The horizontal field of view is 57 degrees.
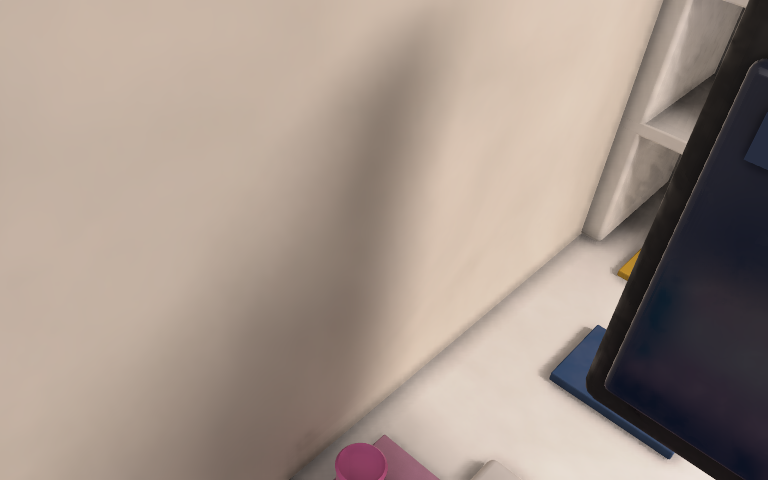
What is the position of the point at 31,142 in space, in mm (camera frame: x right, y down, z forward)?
(-244, -68, 489)

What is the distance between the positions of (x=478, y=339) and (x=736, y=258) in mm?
773

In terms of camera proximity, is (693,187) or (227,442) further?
(227,442)

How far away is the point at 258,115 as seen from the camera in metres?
0.645

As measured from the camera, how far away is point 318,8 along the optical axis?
636 mm

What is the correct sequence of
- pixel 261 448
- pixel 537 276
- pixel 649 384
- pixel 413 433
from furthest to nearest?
pixel 537 276 > pixel 413 433 > pixel 261 448 > pixel 649 384

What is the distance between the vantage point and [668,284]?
26.68 inches

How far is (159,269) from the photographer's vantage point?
646 mm

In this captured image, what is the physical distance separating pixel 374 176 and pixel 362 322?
25.9 centimetres

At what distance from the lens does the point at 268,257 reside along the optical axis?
30.11 inches

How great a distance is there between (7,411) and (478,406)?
819 mm

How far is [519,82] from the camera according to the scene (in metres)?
1.020

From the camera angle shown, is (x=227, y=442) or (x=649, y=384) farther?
(x=227, y=442)

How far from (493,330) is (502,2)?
699 millimetres

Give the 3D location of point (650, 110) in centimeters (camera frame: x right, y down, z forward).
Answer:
(53.7, -26.1, 142.0)

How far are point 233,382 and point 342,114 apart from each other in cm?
34.2

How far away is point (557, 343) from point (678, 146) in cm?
46.2

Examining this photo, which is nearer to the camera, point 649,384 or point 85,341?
point 85,341

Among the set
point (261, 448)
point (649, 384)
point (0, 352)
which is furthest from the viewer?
point (261, 448)

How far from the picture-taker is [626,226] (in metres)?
1.701

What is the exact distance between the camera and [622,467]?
1169 millimetres

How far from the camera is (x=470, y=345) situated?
1.348 m

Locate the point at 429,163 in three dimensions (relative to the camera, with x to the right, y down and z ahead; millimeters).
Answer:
(60, -101, 935)
